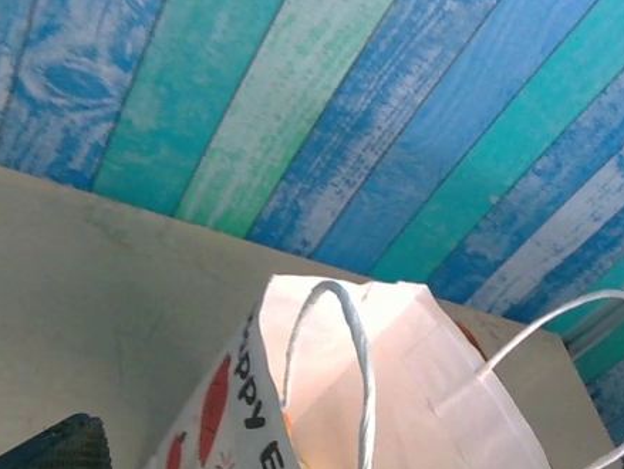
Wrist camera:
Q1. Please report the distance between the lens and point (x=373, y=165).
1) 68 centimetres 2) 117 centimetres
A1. 1) 68 centimetres

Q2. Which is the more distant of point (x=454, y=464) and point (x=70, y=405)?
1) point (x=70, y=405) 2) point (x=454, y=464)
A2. 1) point (x=70, y=405)

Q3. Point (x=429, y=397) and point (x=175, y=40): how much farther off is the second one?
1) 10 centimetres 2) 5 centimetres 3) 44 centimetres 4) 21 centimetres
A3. 4) 21 centimetres

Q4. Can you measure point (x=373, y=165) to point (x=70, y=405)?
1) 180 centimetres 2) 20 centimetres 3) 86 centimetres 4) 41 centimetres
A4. 4) 41 centimetres

